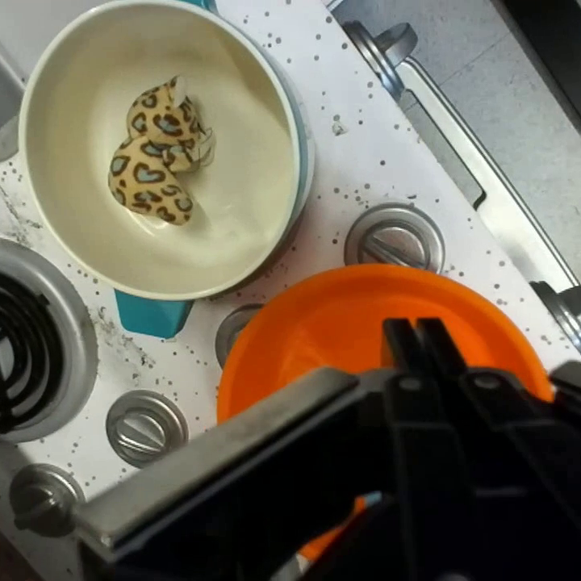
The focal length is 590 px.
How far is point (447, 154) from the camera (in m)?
0.412
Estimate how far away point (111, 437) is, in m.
0.390
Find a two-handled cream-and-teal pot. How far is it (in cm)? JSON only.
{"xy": [232, 219], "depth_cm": 30.8}
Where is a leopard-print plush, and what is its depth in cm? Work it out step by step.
Pixel: (156, 157)
Endpoints: (142, 216), (184, 86)
Span in pixels = √((184 - 142)² + (216 - 86)²) = 137 px
Real span ≈ 6.3 cm
Depth = focal length · real span / span in pixels = 590 · 6.3 / 137 = 27.1 cm
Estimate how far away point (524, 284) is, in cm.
32.0
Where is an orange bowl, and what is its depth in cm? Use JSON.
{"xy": [307, 338], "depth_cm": 32.7}
